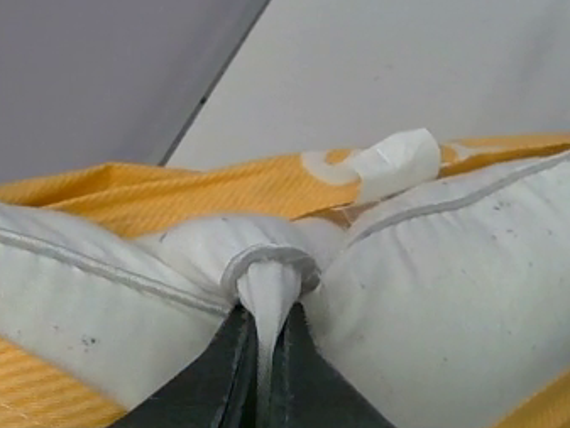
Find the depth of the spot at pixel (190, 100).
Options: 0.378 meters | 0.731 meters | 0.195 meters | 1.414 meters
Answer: 0.731 meters
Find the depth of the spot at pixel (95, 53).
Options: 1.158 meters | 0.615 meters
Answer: 0.615 meters
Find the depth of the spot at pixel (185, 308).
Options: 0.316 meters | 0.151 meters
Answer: 0.151 meters
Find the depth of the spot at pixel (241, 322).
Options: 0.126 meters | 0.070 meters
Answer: 0.126 meters
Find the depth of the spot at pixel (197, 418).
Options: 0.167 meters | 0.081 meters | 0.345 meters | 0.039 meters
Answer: 0.081 meters
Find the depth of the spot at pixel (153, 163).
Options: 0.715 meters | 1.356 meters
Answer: 0.715 meters
